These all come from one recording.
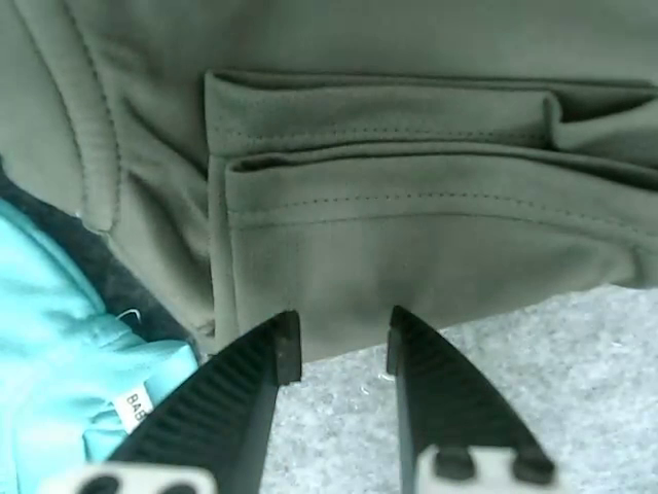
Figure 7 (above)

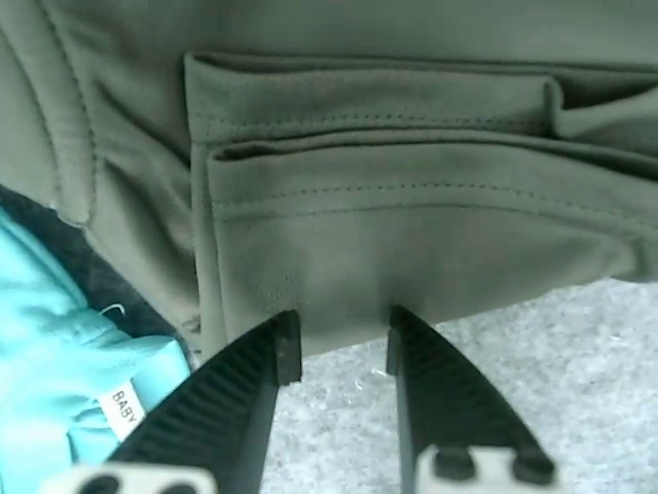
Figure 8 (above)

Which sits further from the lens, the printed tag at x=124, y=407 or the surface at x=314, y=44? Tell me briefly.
The printed tag at x=124, y=407, I'd say.
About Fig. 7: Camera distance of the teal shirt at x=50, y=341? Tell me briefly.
Roughly 0.120 metres.
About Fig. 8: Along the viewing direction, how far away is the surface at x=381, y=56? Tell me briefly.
About 0.109 metres from the camera.
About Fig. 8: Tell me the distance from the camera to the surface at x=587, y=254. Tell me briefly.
The surface at x=587, y=254 sits about 0.135 metres away.
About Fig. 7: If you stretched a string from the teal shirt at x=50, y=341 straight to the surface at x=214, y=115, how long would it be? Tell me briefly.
About 0.071 metres, straight-line.
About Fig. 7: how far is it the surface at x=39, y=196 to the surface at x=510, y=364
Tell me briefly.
About 0.161 metres apart.
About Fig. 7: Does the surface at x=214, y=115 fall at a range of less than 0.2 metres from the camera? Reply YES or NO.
YES
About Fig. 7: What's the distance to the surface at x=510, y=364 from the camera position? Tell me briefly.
I'd estimate 0.174 metres.
